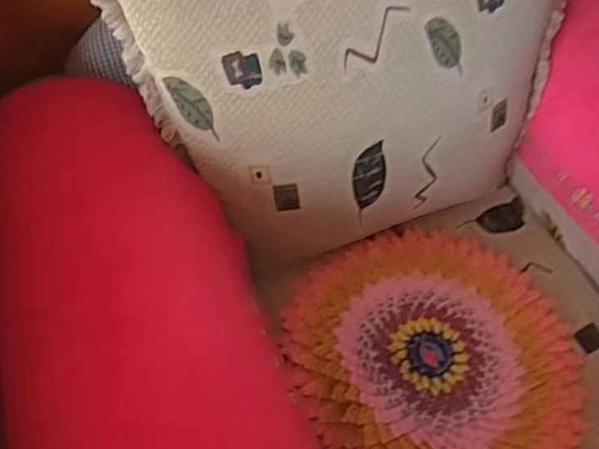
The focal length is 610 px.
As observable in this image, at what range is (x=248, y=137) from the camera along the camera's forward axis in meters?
0.794

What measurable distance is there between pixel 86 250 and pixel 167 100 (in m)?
0.220

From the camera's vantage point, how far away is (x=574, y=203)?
93.7cm

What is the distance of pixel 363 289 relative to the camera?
3.085 ft

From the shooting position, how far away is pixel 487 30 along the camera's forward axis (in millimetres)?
817

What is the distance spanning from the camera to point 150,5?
0.674m

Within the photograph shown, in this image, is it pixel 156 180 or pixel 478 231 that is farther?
pixel 478 231

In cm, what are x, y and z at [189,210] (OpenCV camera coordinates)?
(-13.8, -1.9, 75.3)

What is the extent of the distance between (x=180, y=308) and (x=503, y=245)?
569mm

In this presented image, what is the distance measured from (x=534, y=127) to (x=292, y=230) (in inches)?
17.02

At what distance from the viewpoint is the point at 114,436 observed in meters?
0.583

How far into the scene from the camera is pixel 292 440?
0.658 metres

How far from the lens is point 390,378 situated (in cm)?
86.5

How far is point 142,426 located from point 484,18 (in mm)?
655

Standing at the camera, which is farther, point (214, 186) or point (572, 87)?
point (572, 87)

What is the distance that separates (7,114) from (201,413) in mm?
422

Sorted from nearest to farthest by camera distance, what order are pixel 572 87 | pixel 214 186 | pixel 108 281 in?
1. pixel 108 281
2. pixel 214 186
3. pixel 572 87

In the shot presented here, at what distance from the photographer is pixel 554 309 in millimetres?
933

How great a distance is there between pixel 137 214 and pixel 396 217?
41.6 centimetres

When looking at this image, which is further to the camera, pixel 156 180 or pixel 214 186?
pixel 214 186

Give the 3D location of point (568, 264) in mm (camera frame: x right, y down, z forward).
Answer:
(421, 60, 966)

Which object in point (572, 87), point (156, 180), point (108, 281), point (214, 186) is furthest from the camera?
point (572, 87)

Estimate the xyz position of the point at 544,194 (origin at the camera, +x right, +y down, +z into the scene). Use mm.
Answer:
(400, -51, 999)
